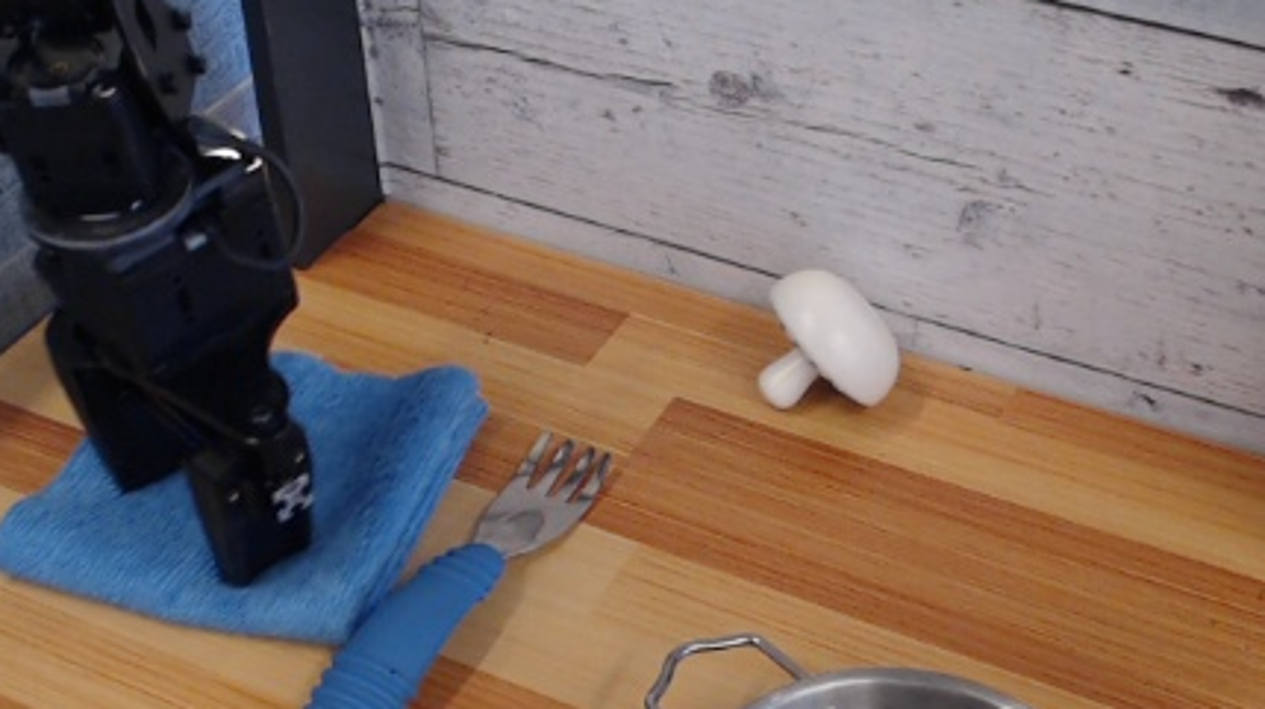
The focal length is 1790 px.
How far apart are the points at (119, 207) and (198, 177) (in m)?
0.02
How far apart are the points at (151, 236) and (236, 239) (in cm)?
3.0
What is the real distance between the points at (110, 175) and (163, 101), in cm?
2.2
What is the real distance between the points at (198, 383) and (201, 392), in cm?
0.3
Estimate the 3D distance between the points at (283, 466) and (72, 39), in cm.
10.9
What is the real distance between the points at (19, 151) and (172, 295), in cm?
5.1
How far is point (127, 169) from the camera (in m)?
0.40
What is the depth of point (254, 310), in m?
0.46
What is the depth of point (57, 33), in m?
0.40
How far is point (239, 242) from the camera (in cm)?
44.1
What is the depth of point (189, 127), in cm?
41.8
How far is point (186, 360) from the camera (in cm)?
44.8
